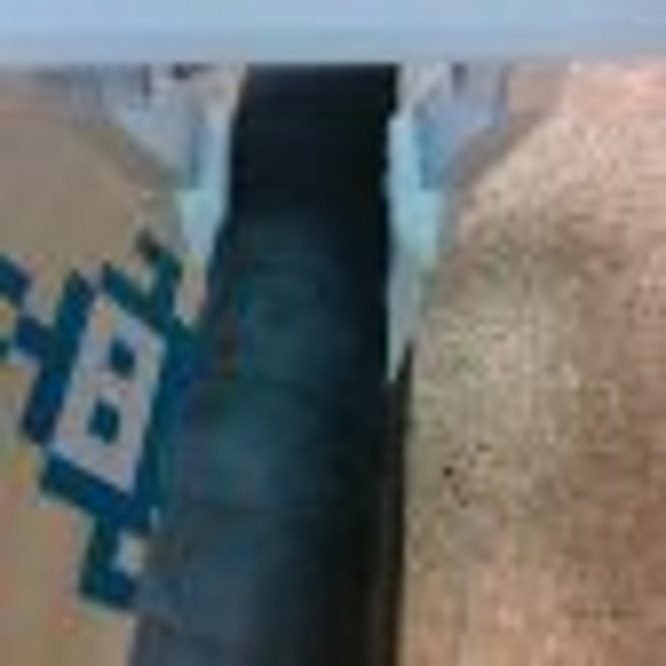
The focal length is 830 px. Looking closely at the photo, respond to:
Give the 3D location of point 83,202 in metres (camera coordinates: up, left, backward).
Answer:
(0.032, 0.062, -0.201)

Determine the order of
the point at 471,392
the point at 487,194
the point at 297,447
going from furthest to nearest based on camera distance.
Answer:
the point at 487,194
the point at 471,392
the point at 297,447

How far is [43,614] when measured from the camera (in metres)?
0.17

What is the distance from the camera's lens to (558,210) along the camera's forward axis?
30.3 centimetres

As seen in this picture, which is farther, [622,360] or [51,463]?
[622,360]

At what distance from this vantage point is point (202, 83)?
25.2cm

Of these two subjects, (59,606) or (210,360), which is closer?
(210,360)

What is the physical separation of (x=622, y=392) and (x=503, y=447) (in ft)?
0.13

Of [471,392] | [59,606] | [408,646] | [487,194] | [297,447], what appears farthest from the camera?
[487,194]

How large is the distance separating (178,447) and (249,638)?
0.03m

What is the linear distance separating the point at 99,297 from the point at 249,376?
0.08 m

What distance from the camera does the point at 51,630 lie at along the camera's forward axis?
17.2 cm

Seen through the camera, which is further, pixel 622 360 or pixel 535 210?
pixel 535 210

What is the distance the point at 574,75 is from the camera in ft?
1.09

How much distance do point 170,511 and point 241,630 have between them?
0.02 metres

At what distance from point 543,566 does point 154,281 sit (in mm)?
136

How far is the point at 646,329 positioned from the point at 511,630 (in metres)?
0.10

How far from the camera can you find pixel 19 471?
0.17 meters

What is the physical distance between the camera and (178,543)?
12.6 centimetres

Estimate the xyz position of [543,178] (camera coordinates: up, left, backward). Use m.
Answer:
(0.059, -0.076, -0.313)

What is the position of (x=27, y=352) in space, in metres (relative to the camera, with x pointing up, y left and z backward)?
(-0.004, 0.067, -0.179)

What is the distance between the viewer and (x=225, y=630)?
11.6 cm

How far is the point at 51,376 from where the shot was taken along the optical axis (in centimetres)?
18.3
